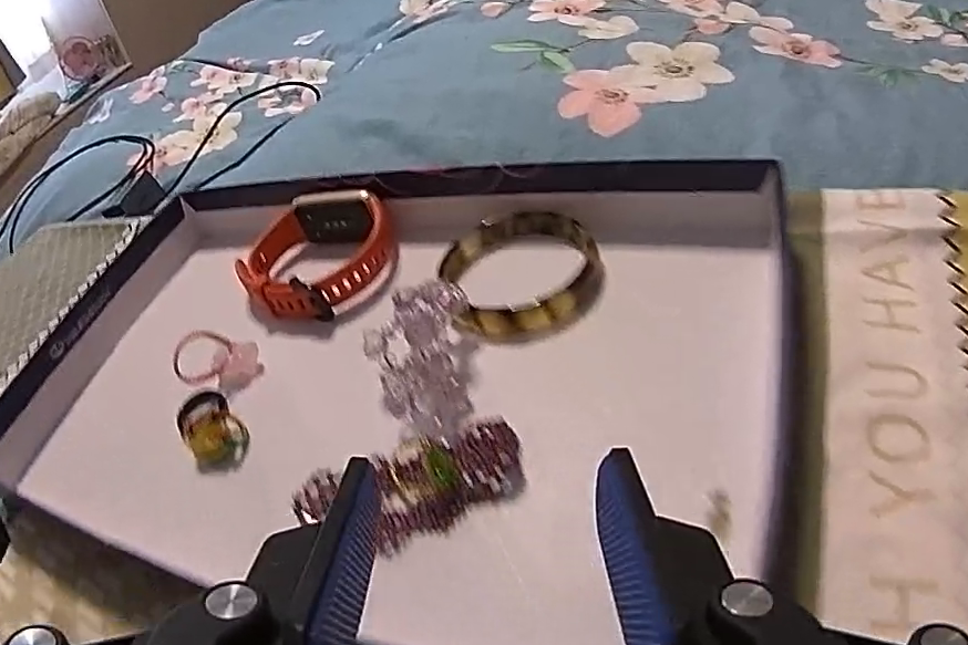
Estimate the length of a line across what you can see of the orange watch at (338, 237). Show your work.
Physical size ≈ 6.7 cm
Opposite edges: (267, 309), (378, 198)
Apparent size = sqrt((378 - 267)^2 + (309 - 198)^2) = 157 px
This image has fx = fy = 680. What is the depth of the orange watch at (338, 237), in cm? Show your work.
Depth = focal length * physical size / apparent size = 680 * 6.7 / 157 = 29.0 cm
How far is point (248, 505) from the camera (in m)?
0.210
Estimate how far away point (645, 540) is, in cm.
9.6
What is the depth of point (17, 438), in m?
0.249
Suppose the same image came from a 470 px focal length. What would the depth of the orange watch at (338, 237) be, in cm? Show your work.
Depth = focal length * physical size / apparent size = 470 * 6.7 / 157 = 20.1 cm
